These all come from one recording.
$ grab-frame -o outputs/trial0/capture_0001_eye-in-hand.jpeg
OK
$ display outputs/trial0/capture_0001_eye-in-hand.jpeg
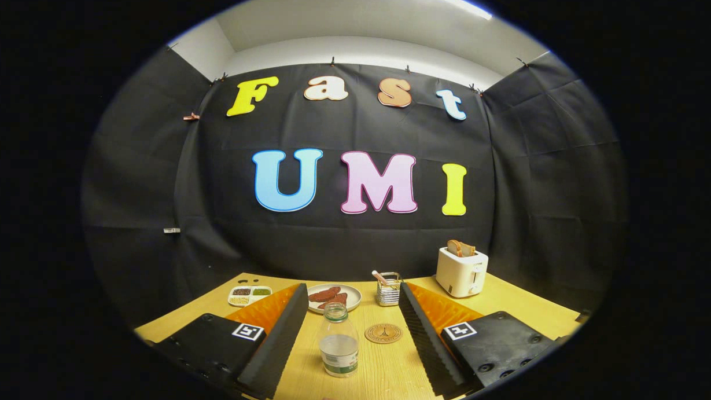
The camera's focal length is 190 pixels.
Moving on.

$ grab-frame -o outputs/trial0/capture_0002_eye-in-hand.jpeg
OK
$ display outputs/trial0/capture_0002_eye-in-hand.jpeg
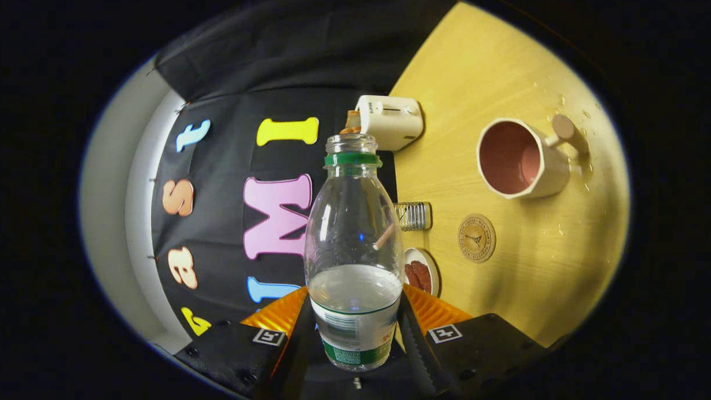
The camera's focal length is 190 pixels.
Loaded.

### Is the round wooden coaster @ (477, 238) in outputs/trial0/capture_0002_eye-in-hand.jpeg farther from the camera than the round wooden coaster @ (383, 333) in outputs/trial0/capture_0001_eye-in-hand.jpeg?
no

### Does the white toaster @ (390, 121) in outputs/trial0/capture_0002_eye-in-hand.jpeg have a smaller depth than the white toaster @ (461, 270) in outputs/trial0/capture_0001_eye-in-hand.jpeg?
yes

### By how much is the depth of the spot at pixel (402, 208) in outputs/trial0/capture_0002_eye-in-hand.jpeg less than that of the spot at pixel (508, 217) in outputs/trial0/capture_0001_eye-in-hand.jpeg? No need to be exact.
0.39 metres

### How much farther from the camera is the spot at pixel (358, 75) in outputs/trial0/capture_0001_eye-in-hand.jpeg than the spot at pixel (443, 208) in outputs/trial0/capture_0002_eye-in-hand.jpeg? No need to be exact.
0.48 metres

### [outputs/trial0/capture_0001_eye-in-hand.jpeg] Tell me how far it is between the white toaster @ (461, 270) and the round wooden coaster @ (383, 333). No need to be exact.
0.33 metres

